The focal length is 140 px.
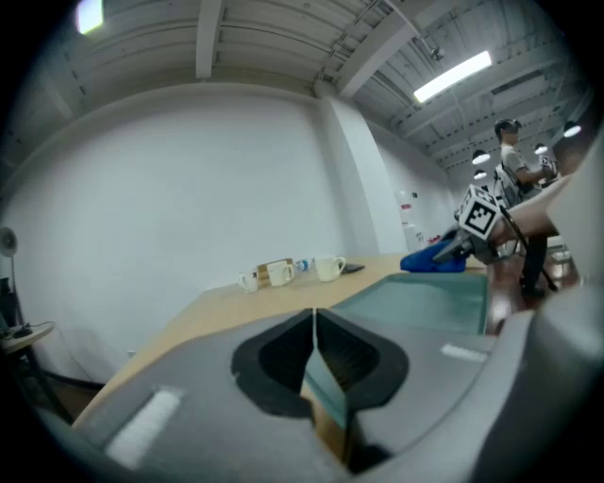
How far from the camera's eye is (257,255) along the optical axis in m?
0.935

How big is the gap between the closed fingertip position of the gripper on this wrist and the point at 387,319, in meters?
0.169

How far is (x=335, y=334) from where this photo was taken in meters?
0.084

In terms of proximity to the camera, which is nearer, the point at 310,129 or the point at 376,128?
the point at 310,129

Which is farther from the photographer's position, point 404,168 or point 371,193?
point 404,168

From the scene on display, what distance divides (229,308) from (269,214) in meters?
0.732

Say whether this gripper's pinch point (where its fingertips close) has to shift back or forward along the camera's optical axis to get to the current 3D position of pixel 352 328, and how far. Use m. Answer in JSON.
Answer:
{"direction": "back", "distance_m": 0.034}

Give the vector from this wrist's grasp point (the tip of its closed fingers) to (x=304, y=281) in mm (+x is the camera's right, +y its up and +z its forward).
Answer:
(-18, -121, 469)

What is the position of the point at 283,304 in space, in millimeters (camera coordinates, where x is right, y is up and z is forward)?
(-65, -181, 375)

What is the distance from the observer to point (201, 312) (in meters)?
0.375

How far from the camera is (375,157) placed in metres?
1.290

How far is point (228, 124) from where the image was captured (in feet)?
3.039

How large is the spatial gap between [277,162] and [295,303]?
1104 millimetres

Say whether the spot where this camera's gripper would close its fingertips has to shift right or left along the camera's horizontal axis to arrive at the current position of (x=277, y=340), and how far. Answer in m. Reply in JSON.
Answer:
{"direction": "left", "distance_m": 0.024}

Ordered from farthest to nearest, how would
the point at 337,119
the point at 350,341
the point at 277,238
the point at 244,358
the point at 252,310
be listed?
the point at 337,119
the point at 277,238
the point at 252,310
the point at 350,341
the point at 244,358

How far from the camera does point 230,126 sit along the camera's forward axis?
3.061 feet

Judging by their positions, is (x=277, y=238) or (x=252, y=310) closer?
(x=252, y=310)

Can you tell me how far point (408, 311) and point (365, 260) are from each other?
51.4 centimetres

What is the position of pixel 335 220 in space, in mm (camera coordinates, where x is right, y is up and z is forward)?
(255, 175, 1235)

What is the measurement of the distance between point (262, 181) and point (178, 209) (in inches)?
24.76

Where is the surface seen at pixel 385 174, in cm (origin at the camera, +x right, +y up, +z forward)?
(82.3, 68.1, 129.7)

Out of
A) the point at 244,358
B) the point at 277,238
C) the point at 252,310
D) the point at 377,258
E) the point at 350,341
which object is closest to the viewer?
the point at 244,358

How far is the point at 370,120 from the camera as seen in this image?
1.810m

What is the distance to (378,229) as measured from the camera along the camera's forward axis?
1.111 metres

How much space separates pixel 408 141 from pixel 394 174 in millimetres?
1601

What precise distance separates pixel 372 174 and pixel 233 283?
147.3 cm

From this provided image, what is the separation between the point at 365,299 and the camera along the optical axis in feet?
0.947
